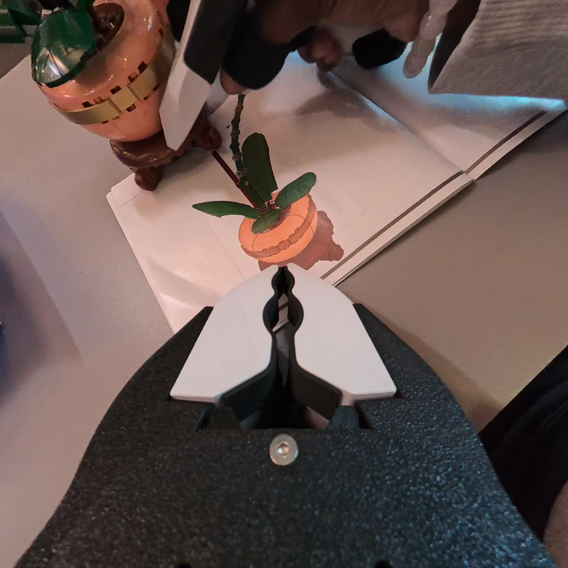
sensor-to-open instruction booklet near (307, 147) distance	16.6 cm
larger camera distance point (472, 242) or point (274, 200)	Point (274, 200)
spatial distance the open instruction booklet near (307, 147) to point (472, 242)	11.8 cm
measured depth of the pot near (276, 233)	15.4 cm
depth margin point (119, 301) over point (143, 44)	4.6 cm
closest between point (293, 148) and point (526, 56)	Point (526, 56)
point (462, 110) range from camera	14.8 cm
